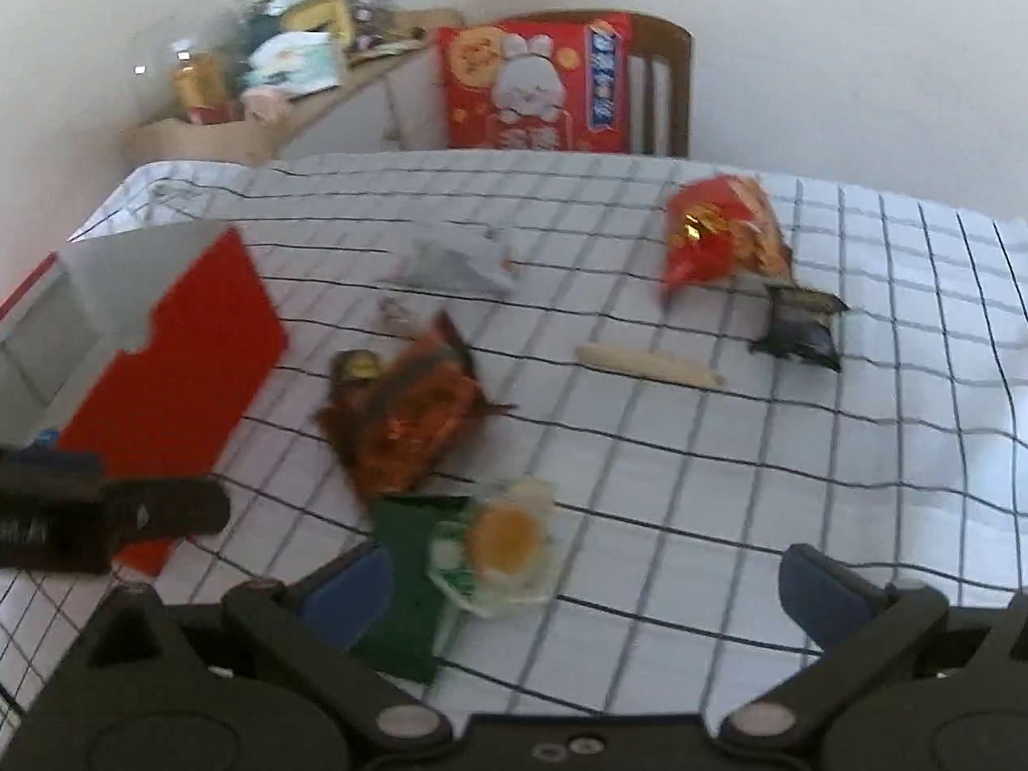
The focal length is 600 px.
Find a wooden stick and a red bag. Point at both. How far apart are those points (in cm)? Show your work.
Wooden stick: pixel (622, 359), depth ≈ 35.0 cm
Red bag: pixel (522, 86), depth ≈ 94.0 cm
Offset across the image ≈ 55.3 cm
Depth offset = 94.0 − 35.0 = 59.0 cm
Total distance = √(offset across the image² + depth offset²) = √(55.3² + 59.0²) = 80.9 cm
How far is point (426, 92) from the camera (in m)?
0.949
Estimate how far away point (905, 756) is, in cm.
4.6
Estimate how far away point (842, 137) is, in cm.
99.1
